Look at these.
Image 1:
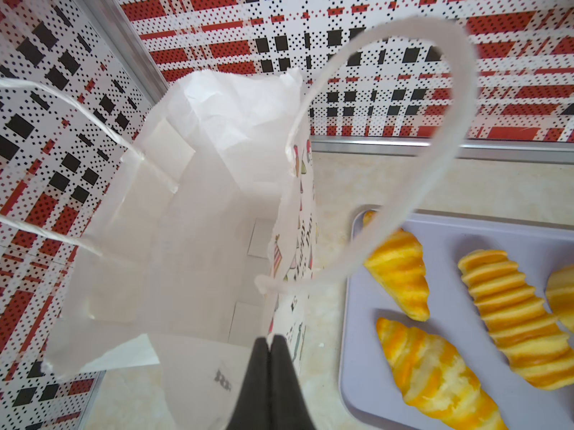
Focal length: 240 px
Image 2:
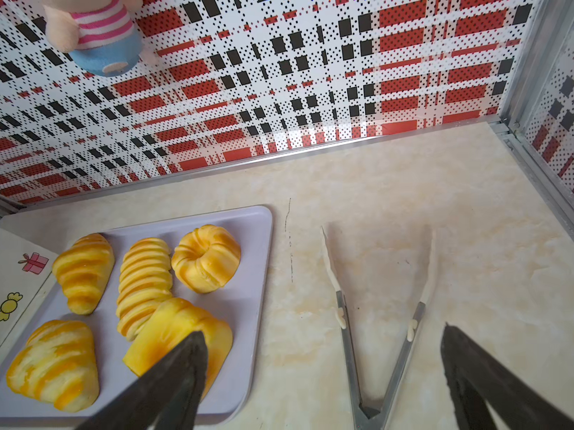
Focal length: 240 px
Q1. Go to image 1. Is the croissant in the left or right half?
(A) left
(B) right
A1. (B) right

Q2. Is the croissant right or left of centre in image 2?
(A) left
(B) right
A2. (A) left

